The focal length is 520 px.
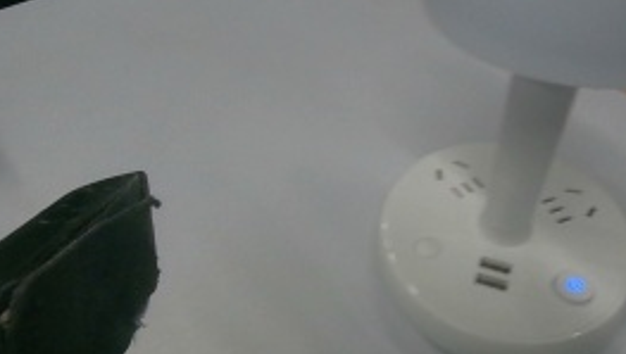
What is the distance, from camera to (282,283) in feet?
0.855

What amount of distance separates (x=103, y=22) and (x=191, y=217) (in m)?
0.243

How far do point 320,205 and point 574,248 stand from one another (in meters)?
0.133

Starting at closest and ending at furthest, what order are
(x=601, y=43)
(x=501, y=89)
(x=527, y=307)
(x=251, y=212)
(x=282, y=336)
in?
(x=601, y=43), (x=527, y=307), (x=282, y=336), (x=251, y=212), (x=501, y=89)

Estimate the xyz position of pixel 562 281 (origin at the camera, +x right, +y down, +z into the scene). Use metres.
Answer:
(0.105, 0.044, 0.211)

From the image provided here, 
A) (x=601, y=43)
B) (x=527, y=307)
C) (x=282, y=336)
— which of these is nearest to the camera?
(x=601, y=43)

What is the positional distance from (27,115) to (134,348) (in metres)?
0.207

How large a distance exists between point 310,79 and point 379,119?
6.7cm

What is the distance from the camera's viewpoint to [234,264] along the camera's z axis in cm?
27.0

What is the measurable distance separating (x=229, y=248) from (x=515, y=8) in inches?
7.73

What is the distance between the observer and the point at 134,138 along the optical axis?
34.3 centimetres

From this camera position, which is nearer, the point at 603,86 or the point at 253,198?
the point at 603,86

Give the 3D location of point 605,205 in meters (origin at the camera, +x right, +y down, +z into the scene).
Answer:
(0.140, 0.014, 0.237)

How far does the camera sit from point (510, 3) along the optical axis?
126 mm

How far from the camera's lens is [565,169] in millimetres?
253

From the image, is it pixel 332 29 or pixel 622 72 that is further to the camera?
pixel 332 29

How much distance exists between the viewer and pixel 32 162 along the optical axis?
336 millimetres

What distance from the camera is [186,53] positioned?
40.6 centimetres

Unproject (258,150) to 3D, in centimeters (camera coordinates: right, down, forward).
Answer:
(-3.3, -1.7, 32.6)

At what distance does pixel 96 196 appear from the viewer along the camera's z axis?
0.263 feet

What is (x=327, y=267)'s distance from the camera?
0.264 meters

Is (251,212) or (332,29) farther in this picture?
(332,29)

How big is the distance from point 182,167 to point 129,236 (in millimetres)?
247
